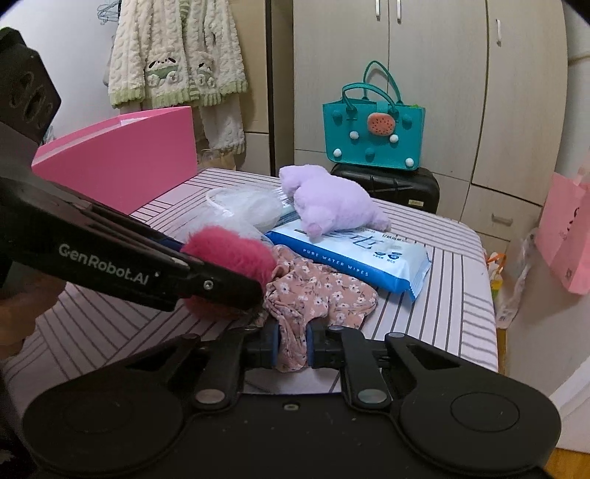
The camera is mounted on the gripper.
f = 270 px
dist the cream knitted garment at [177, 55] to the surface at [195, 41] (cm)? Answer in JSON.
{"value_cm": 11.9}
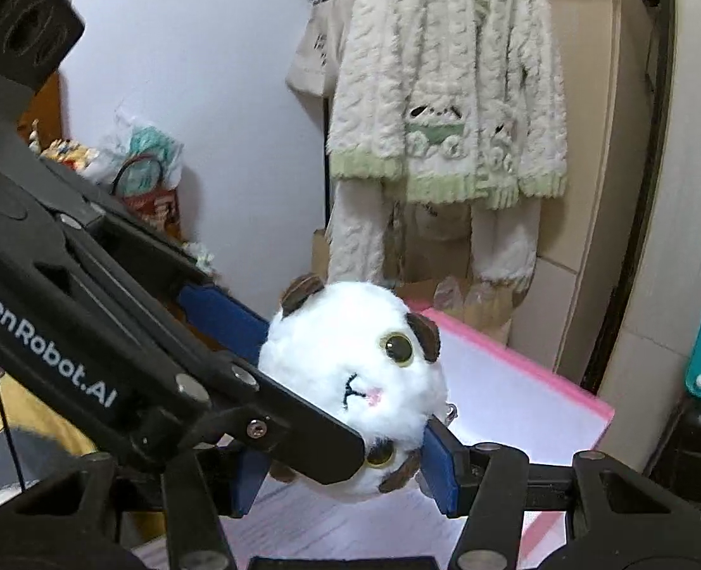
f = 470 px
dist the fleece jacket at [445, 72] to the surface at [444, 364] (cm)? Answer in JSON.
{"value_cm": 61.3}
